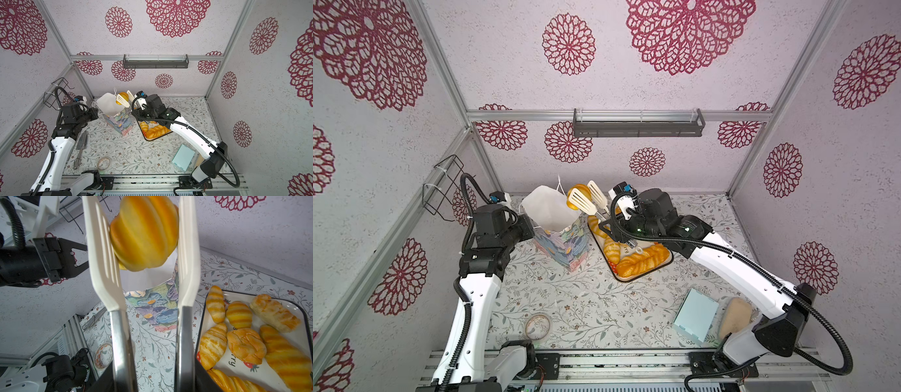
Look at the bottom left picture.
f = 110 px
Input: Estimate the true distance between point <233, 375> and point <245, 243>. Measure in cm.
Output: Around 46 centimeters
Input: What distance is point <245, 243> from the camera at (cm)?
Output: Around 45 centimeters
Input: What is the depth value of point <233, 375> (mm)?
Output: Around 310 millimeters
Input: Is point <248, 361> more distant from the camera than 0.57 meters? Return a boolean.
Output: False
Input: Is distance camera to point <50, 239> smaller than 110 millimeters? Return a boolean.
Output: False
